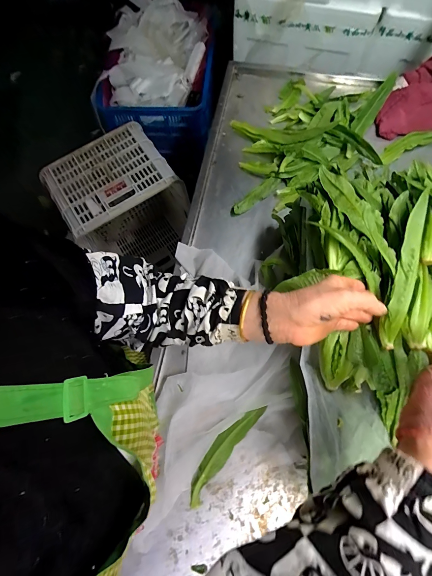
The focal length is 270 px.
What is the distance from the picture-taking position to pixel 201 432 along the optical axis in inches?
19.53

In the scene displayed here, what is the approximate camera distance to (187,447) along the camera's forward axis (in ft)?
1.60

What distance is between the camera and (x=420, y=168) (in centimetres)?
43.1

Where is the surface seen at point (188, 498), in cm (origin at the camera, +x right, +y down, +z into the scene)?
(-4.8, 36.7, 47.8)

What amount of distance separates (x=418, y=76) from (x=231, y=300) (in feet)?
2.66

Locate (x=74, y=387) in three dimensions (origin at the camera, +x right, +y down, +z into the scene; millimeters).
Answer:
(-108, 76, 209)

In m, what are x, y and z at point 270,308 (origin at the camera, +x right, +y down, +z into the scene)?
(0.062, 0.023, 0.308)

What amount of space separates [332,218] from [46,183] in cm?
97.5

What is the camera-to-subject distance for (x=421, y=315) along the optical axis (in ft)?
1.14

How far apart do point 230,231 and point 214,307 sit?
33.9 cm

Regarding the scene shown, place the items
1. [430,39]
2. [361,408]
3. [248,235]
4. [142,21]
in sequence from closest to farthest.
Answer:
1. [361,408]
2. [248,235]
3. [430,39]
4. [142,21]

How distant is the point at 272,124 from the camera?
0.70m

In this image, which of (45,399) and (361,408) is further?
(361,408)

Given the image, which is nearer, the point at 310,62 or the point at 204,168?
the point at 204,168

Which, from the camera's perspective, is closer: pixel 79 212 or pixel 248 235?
pixel 248 235

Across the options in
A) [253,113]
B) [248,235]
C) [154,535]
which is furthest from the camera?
[253,113]

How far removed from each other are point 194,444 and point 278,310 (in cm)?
33.3

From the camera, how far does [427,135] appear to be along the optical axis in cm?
65.3

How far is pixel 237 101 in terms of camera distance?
722 mm

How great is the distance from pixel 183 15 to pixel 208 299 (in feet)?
4.54

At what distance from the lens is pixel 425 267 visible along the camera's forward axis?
0.35m

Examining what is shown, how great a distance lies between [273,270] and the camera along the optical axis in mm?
542

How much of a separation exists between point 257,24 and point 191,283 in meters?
0.98
